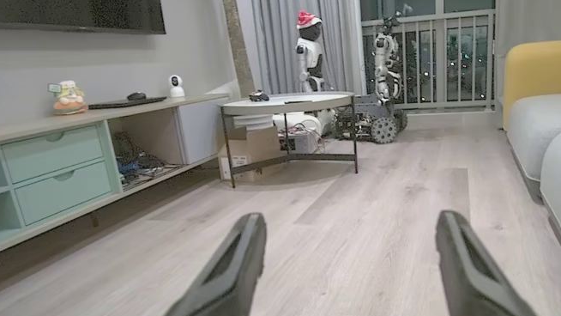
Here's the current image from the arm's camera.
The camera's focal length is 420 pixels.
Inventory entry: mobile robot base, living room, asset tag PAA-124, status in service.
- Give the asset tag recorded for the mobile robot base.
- The asset tag for the mobile robot base is PAA-124.
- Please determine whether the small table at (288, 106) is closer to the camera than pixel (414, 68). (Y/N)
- Y
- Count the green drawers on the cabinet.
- Two drawers.
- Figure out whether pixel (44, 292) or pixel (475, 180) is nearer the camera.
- It's pixel (44, 292).
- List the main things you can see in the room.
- There is a wall-mounted screen, a low cabinet, a small table, two humanoid robots, a sofa, grey curtains and a window.
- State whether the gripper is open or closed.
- It is open.
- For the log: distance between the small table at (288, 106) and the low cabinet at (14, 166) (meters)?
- The distance is about 1.26 meters.
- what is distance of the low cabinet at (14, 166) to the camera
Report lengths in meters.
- Roughly 1.62 meters.
